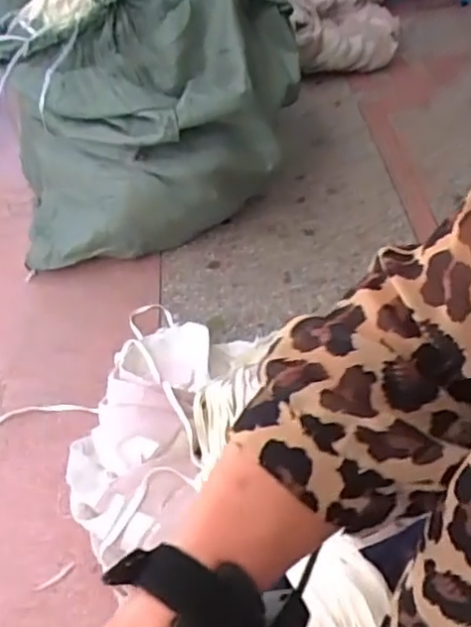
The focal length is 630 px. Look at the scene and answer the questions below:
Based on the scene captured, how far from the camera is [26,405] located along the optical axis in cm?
104.3

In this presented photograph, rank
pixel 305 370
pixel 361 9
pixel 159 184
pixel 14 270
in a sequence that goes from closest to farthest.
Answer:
pixel 305 370, pixel 159 184, pixel 14 270, pixel 361 9

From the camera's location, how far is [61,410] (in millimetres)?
1036

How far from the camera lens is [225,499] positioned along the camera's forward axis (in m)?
0.264

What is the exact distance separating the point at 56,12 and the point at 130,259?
0.485m

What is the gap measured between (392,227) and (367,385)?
1238 millimetres

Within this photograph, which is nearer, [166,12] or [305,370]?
[305,370]

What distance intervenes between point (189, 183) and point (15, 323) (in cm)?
41.0

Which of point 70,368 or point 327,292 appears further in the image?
point 327,292

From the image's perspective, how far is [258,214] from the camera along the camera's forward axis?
1398 millimetres

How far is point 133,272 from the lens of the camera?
1266 millimetres

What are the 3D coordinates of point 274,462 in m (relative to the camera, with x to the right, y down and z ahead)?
(0.016, 0.063, 0.267)

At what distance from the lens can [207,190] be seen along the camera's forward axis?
1.143 metres

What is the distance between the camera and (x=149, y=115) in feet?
3.427

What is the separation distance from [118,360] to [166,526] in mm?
315

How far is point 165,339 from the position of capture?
3.480 ft

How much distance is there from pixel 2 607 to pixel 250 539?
2.335 feet

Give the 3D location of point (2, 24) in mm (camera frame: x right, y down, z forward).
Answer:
(-446, -555, 1174)

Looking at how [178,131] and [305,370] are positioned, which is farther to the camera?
[178,131]

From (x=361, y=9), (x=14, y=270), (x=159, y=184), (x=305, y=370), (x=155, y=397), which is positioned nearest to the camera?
(x=305, y=370)

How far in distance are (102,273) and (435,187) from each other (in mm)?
830

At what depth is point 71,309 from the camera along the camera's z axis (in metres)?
1.182

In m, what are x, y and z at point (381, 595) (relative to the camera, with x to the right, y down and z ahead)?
(0.087, 0.169, 0.387)
